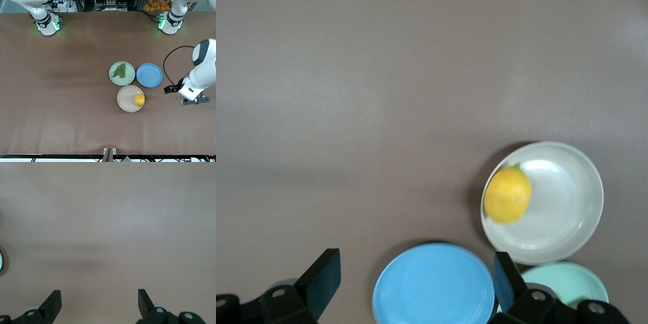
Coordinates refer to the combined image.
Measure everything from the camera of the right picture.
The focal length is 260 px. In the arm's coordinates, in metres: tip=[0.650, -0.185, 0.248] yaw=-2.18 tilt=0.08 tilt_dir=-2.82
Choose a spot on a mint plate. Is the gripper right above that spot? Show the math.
Mint plate: at (567, 279)
Going straight down, the gripper lands at: (417, 182)
Offset right in the image ≈ 0.259 m
Offset up in the image ≈ -0.184 m
Image right, in the arm's axes = (cos(yaw), sin(yaw)) = (cos(-2.18), sin(-2.18)) = (-0.572, -0.820)
Image up, in the arm's axes = (-sin(yaw), cos(yaw)) = (0.820, -0.572)
Move = offset right × image right + offset up × image up = 0.259 × (-0.572, -0.820) + (-0.184) × (0.820, -0.572) = (-0.299, -0.107) m
Target = tip + move = (0.650, -0.185) + (-0.299, -0.107) = (0.351, -0.292) m
Length of the move = √((-0.299)² + (-0.107)²) = 0.318 m
Lined up (within 0.02 m)? 0.318 ≥ 0.02, so no
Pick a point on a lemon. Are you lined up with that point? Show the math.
Lemon: at (507, 194)
Going straight down, the gripper lands at: (417, 182)
Offset right in the image ≈ 0.126 m
Offset up in the image ≈ -0.010 m
Image right, in the arm's axes = (cos(yaw), sin(yaw)) = (cos(-2.18), sin(-2.18)) = (-0.572, -0.820)
Image up, in the arm's axes = (-sin(yaw), cos(yaw)) = (0.820, -0.572)
Move = offset right × image right + offset up × image up = 0.126 × (-0.572, -0.820) + (-0.010) × (0.820, -0.572) = (-0.080, -0.098) m
Target = tip + move = (0.650, -0.185) + (-0.080, -0.098) = (0.570, -0.283) m
Length of the move = √((-0.080)² + (-0.098)²) = 0.127 m
Lined up (within 0.02 m)? 0.127 ≥ 0.02, so no
